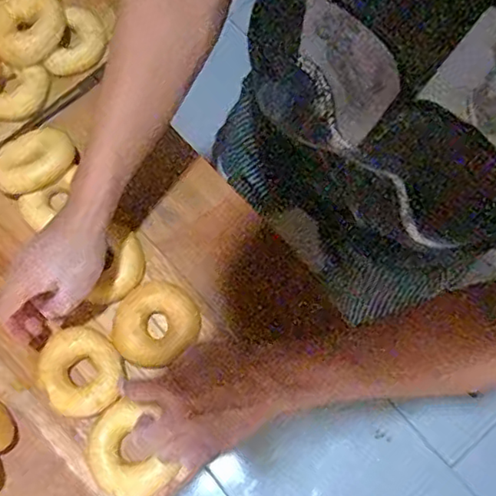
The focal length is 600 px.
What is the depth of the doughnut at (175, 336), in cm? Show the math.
Opposite edges: (112, 325), (201, 325)
Physical size: about 9.4 cm
Size in the image = 201 - 112 = 89 px
Depth = focal length * physical size / size in the image = 600 * 9.4 / 89 = 63.4 cm
